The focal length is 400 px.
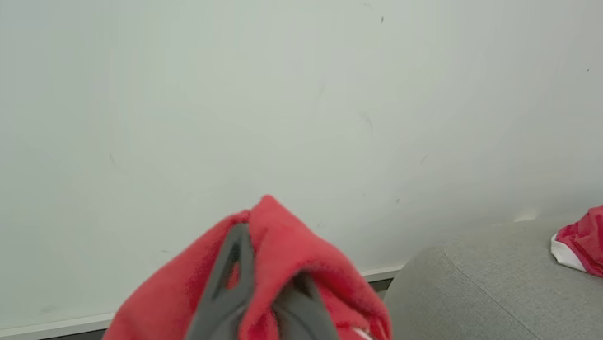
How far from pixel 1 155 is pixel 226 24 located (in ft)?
1.18

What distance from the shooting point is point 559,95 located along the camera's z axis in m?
0.94

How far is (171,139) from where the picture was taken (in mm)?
602

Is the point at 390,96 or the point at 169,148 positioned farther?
the point at 390,96

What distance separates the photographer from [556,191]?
1.13m

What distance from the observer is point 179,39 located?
54.9 centimetres

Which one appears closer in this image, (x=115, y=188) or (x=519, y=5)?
(x=115, y=188)

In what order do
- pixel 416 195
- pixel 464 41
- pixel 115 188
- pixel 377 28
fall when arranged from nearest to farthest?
pixel 115 188
pixel 377 28
pixel 464 41
pixel 416 195

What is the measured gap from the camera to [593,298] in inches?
20.38

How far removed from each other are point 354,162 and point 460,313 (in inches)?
13.02

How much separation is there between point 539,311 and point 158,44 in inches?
23.27

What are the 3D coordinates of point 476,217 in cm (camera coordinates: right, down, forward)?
(42.5, 11.9, 103.2)

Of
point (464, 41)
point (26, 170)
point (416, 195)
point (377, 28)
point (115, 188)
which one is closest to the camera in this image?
point (26, 170)

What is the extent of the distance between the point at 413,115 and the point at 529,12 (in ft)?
0.91

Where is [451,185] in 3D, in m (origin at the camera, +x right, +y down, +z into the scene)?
(0.328, 0.036, 0.934)

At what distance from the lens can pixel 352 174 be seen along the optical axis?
2.605 feet

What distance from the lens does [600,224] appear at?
55.6 centimetres

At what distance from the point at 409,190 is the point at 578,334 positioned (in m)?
0.44

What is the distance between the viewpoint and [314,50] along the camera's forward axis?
2.123 ft

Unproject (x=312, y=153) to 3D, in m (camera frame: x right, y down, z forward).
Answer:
(0.019, -0.027, 0.731)

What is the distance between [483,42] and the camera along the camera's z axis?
0.79m

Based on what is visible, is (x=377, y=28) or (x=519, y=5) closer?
(x=377, y=28)

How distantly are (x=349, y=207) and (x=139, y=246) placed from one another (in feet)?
1.37
